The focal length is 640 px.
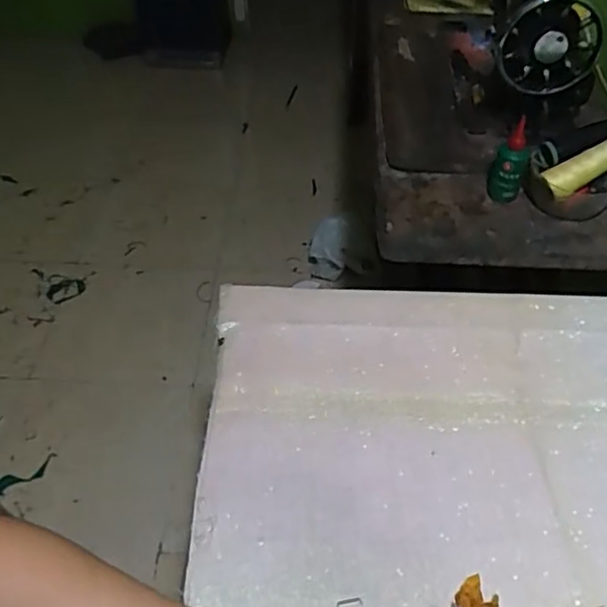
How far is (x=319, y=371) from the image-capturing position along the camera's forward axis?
68.9 centimetres

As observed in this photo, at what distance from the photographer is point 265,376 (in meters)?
0.684

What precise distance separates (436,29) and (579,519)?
90.5cm

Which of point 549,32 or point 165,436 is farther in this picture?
point 165,436

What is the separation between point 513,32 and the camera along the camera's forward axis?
0.799 meters

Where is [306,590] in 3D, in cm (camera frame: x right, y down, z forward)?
(0.3, 23.4, 53.4)

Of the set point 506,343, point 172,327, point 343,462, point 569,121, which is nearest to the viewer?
point 343,462

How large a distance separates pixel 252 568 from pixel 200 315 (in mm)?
1165

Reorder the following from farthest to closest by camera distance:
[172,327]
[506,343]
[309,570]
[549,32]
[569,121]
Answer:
[172,327] > [569,121] > [549,32] > [506,343] > [309,570]

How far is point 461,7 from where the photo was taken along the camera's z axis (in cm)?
119.1

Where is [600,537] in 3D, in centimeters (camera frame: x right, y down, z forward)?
(25.6, 20.2, 55.6)

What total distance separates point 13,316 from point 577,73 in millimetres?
1406

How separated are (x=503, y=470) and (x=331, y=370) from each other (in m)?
0.198

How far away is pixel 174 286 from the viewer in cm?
174.2

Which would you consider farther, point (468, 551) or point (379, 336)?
point (379, 336)

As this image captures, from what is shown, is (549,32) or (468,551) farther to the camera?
(549,32)

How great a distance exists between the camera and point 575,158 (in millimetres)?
814

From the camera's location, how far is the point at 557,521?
0.567 metres

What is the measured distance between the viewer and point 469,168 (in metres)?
0.903

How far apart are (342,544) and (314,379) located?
0.177 meters

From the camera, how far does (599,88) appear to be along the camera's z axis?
0.895 m

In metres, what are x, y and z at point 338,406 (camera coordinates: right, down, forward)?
(0.036, 0.105, 0.661)

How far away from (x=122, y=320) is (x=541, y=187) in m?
1.165
